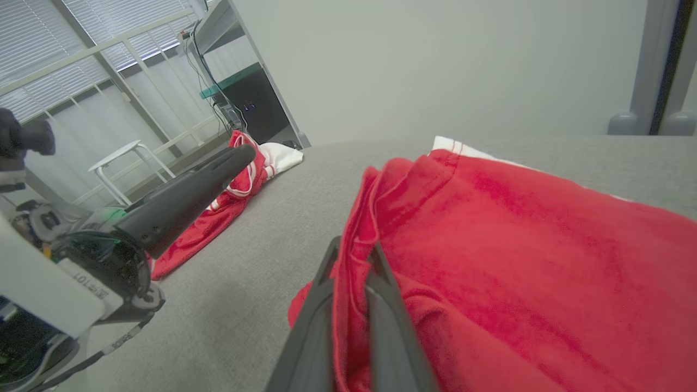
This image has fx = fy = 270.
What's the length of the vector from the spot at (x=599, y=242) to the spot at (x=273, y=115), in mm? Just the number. 2307
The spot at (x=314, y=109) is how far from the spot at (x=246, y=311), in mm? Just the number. 871
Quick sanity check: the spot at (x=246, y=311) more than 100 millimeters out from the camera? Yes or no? Yes
